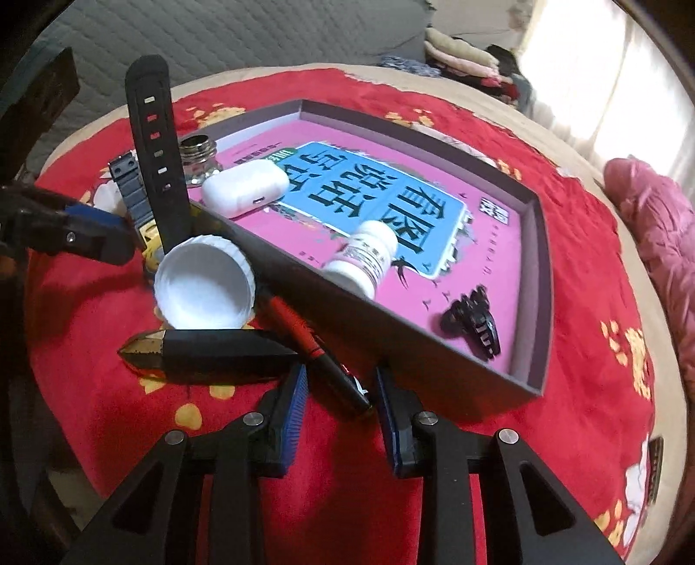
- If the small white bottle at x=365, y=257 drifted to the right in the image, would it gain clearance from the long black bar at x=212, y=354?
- yes
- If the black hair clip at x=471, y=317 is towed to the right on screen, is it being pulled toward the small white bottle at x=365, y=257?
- no
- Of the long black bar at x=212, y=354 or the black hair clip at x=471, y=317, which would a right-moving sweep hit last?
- the black hair clip
